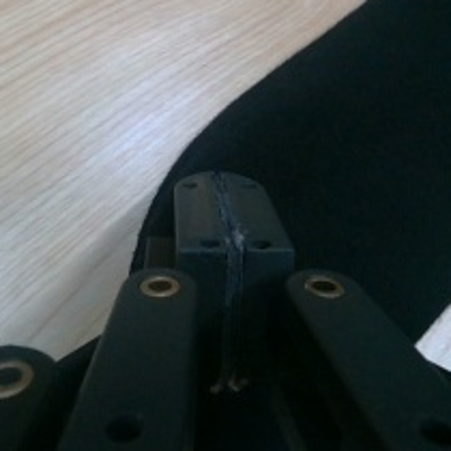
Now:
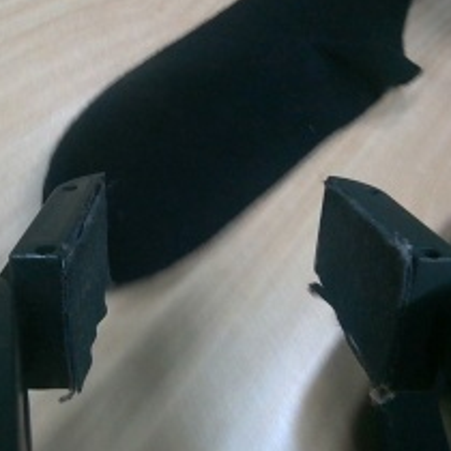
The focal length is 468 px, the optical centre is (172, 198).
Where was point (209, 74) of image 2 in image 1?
[314, 82]
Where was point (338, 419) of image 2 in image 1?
out of view
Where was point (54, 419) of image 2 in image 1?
out of view
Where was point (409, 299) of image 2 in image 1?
on the gripper
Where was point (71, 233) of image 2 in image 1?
on the gripper
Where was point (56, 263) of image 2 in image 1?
on the gripper
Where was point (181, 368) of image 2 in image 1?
out of view
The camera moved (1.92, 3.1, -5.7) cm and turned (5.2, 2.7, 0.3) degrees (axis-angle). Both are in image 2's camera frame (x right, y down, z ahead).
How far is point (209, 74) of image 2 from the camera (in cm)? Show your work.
In image 1: (314, 82)
Lens distortion: small
Without the rotation = (314, 82) rotated by (-5.2, -2.7, -0.3) degrees = (287, 127)
Disparity in x = 287 - 209 = 78 px
Pixels from centre = 287 - 172 = 115 px
Depth = (focal length * move right - pixels from centre * move ahead) / disparity = (468 * 1.92 - 115 * (-5.7)) / 78 = (898.56 - (-655.5)) / 78 = 1554.06 / 78 = 19.9 cm
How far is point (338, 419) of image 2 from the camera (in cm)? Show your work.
In image 1: out of view, so can't triangulate
Estimated depth: about 13.9 cm
